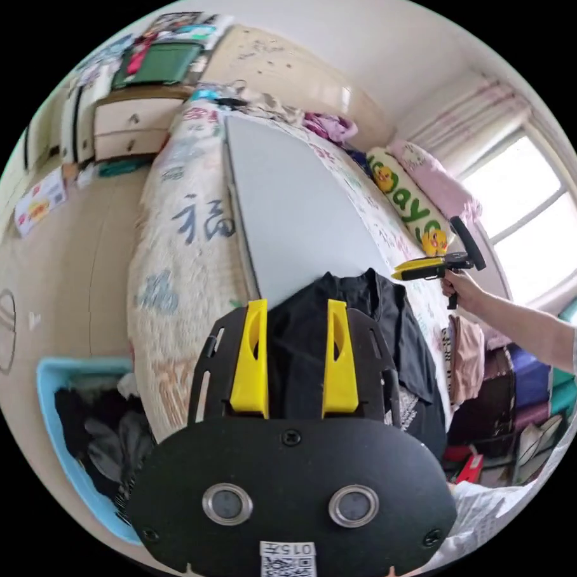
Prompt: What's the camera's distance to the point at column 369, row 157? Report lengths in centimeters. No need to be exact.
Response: 118 cm

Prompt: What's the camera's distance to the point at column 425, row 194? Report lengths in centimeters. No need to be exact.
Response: 93 cm

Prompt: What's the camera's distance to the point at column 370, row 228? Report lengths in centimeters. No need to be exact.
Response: 61 cm

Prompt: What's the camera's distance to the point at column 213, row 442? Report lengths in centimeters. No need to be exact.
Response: 4 cm

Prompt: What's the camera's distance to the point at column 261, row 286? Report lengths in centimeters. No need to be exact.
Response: 25 cm

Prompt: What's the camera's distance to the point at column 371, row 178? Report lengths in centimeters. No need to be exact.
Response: 121 cm

